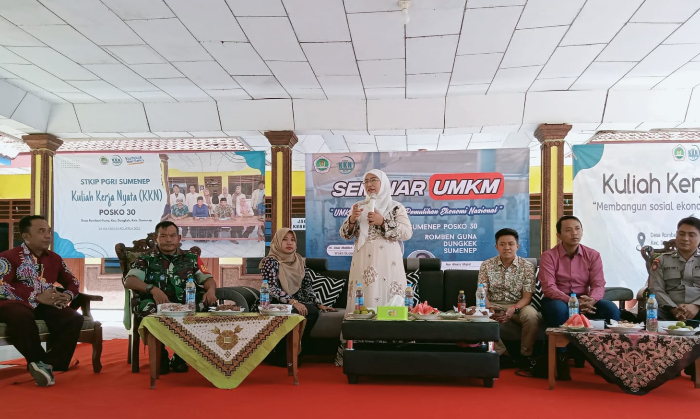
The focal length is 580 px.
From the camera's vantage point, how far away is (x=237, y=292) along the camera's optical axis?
4.44m

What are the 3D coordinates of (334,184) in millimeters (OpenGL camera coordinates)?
(-169, 274, -6412)

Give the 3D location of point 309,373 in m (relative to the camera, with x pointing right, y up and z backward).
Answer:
(-0.27, -1.12, -3.96)

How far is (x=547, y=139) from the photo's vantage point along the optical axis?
240 inches

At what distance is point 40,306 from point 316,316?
6.23 ft

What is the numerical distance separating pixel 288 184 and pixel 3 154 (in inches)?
173

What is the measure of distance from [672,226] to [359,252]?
12.5ft

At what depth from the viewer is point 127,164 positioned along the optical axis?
684 cm

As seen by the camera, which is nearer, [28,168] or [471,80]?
[471,80]

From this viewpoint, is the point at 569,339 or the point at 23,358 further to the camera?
the point at 23,358

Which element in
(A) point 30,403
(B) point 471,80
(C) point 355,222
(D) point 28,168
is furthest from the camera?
(D) point 28,168

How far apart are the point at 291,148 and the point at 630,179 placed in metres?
3.73

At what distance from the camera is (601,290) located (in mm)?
4099

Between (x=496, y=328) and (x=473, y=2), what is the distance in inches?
85.6

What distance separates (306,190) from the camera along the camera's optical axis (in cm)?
645

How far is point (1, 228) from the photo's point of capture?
1002 centimetres

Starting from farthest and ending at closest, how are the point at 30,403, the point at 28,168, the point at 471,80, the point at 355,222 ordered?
1. the point at 28,168
2. the point at 471,80
3. the point at 355,222
4. the point at 30,403

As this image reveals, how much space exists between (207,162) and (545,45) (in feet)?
12.9

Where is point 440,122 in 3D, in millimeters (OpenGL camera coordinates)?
(975, 941, -6189)

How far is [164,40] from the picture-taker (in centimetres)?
465

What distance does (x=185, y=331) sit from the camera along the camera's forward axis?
3.48m

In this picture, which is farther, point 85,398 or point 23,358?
point 23,358

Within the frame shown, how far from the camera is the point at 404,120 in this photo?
6.24m
